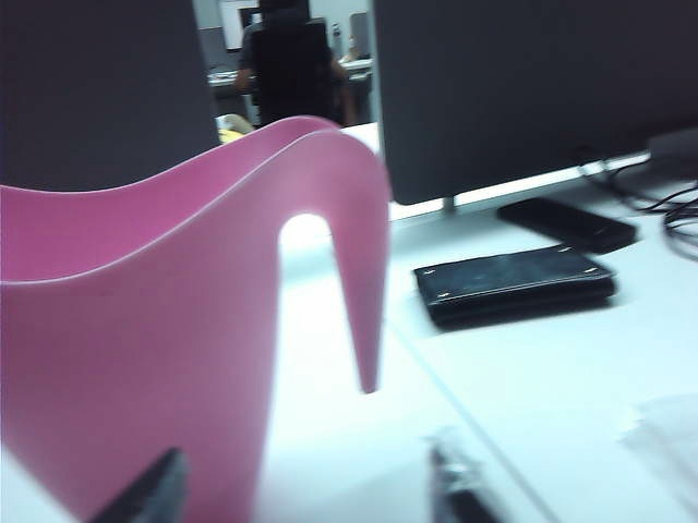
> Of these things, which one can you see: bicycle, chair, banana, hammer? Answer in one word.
Chair
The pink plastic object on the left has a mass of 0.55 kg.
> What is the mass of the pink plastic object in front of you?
0.55 kg
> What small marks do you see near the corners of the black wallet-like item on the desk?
Small shiny studs
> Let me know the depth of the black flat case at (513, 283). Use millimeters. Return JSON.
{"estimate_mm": 452}
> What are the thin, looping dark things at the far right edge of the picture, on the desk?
They are black cables.
